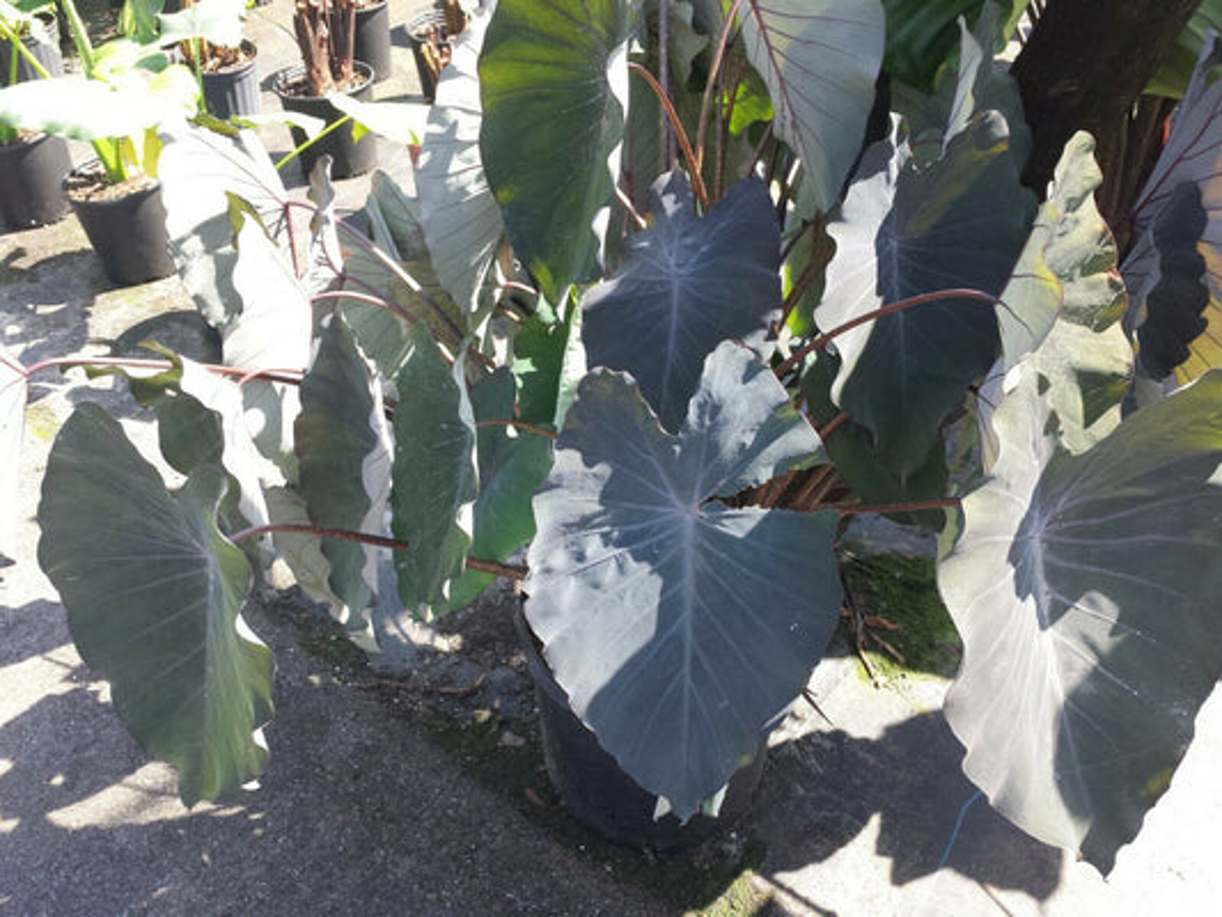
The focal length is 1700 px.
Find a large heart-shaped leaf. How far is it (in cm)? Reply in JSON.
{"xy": [679, 574], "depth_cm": 135.9}
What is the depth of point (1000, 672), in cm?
129.3
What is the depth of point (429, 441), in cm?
145.9
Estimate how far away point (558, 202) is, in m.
1.497
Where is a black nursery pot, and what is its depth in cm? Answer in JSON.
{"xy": [608, 780], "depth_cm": 174.7}
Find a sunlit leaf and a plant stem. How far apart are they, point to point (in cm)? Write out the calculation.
Sunlit leaf: pixel (345, 464), depth ≈ 151.2 cm
Plant stem: pixel (881, 315), depth ≈ 146.7 cm
Offset across the image ≈ 48.8 cm
Depth offset = 151.2 − 146.7 = 4.5 cm
Straight-line distance = √(offset across the image² + depth offset²) = √(48.8² + 4.5²) = 49.0 cm
